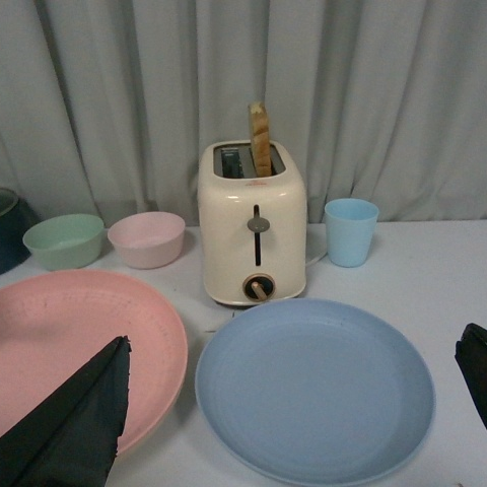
Q: Give your best guess for how wide the toaster is. Answer in cm. Reply in plain English.
A: In reality, the toaster is 12.6 cm wide.
Q: Let me know the depth of the pink plate @ <43, 325>. Answer in cm. Reply in plain English.
A: Measured from the camera, the pink plate @ <43, 325> is 46.2 cm away.
